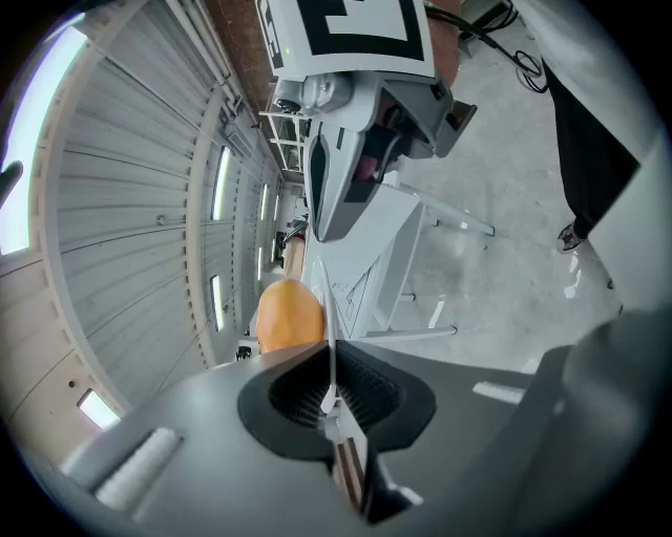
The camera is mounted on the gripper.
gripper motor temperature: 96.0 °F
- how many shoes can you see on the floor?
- there's one shoe visible.
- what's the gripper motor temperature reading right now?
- 96.0 °F
- Let me know the depth of the point at column 281, row 216. A rough figure will do.
- 4.7 meters
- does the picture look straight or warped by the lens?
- it's strongly warped, like a fisheye view with dark corners.
- Camera-to-point at column 276, row 243 range? A rough figure will do.
- 5.0 meters
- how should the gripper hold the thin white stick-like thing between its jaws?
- gently but firmly, without bending it
- In this picture, how far from the camera is the point at column 206, row 248? A rough figure will do.
- 2.4 meters
